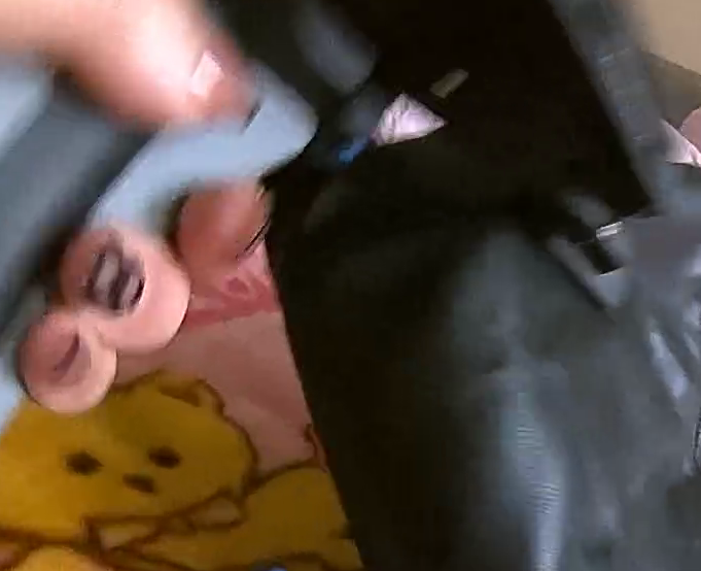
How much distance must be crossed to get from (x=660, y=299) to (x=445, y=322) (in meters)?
0.079

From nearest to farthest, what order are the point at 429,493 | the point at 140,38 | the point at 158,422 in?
the point at 140,38, the point at 429,493, the point at 158,422

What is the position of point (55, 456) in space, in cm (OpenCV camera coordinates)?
(-11.0, 5.4, 20.5)

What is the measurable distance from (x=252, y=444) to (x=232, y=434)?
0.034 feet

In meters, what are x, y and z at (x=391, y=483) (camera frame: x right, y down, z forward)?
(0.009, 0.045, 0.140)

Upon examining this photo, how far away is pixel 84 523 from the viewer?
18.3 cm

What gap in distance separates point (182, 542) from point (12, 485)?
6.3 centimetres

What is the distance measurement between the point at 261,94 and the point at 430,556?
103 millimetres

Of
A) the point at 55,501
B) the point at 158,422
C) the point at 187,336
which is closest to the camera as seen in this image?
the point at 55,501

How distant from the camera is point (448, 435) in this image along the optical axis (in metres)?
0.134

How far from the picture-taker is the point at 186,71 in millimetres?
87

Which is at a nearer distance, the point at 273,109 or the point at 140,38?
the point at 140,38

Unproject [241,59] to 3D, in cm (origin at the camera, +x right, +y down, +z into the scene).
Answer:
(-1.9, -3.7, 9.8)

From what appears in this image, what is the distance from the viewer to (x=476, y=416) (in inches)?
5.26

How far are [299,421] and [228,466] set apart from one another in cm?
5.5

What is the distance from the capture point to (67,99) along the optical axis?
8.0 cm

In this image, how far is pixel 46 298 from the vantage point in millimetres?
81

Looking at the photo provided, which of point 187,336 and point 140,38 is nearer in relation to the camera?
point 140,38

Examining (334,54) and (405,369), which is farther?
(405,369)

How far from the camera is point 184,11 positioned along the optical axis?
0.086 m

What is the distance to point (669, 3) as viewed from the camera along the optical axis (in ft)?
6.823

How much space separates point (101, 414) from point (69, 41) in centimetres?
19.7

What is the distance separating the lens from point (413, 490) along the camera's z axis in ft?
0.448
